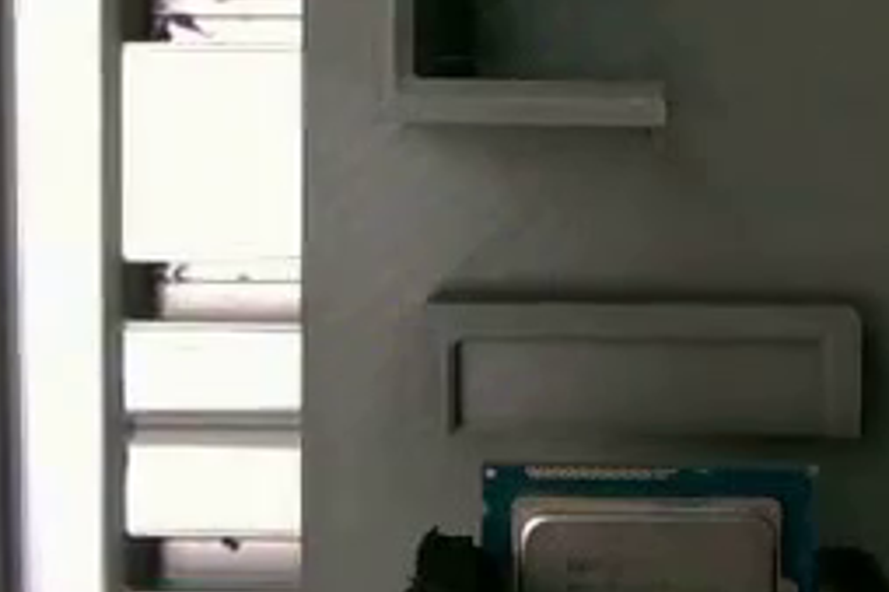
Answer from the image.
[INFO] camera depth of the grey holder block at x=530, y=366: 18.4 cm
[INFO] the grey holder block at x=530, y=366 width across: 1.7 cm
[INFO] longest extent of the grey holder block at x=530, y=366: 5.5 cm
